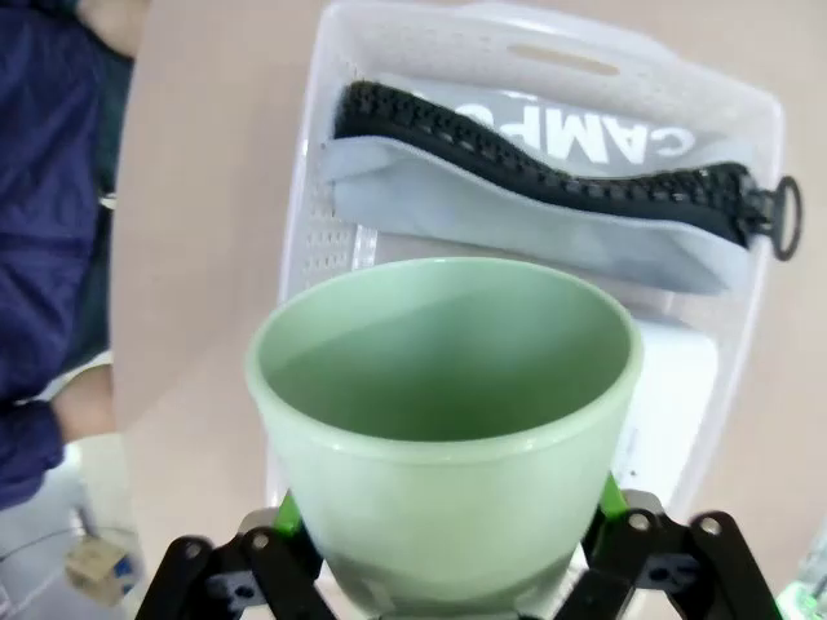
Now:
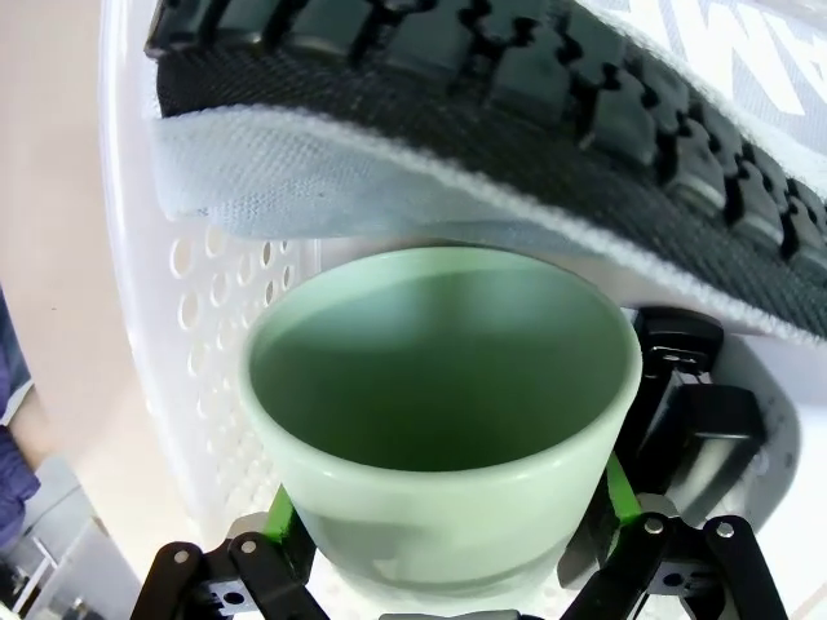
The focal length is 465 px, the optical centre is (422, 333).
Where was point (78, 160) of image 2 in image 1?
[203, 187]
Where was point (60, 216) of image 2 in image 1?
[180, 222]
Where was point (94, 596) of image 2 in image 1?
out of view
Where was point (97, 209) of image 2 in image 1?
[211, 221]
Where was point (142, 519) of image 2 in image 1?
[171, 480]
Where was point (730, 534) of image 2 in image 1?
on the gripper
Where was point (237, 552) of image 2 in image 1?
on the gripper
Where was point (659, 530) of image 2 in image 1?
on the gripper
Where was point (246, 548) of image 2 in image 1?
on the gripper
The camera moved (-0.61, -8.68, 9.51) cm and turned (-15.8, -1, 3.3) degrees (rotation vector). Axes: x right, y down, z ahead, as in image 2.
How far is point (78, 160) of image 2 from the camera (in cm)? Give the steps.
Same point in image 1: (203, 187)
Lens distortion: too large to triangulate
Estimated depth: about 14.2 cm
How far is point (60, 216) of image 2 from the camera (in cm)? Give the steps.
Same point in image 1: (180, 222)
Lens distortion: too large to triangulate
Estimated depth: about 15.4 cm
